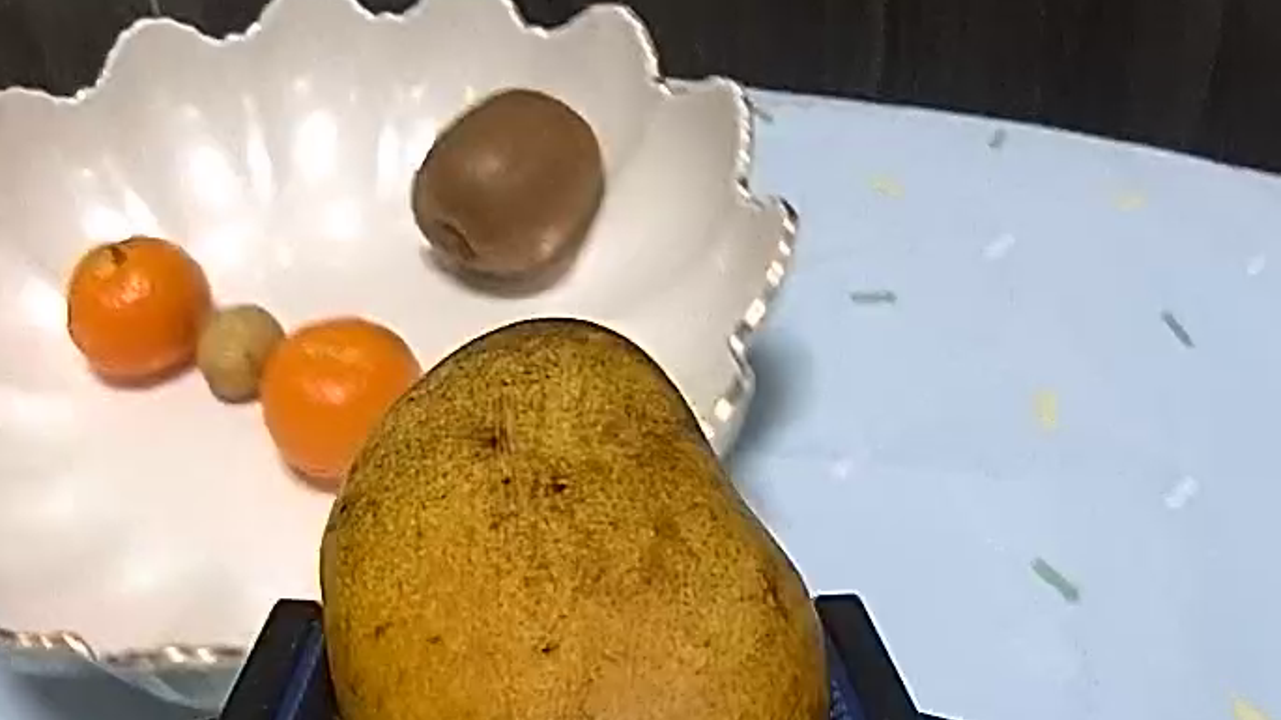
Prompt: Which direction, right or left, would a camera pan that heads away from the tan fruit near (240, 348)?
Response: right

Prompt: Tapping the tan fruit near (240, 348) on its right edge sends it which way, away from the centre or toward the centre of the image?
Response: away from the centre

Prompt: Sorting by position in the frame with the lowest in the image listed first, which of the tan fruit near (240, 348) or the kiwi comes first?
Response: the tan fruit

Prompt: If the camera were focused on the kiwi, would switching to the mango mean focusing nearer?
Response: yes

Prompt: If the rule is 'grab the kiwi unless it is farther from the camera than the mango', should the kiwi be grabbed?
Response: no

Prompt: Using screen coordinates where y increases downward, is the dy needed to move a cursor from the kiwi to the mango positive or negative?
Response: positive

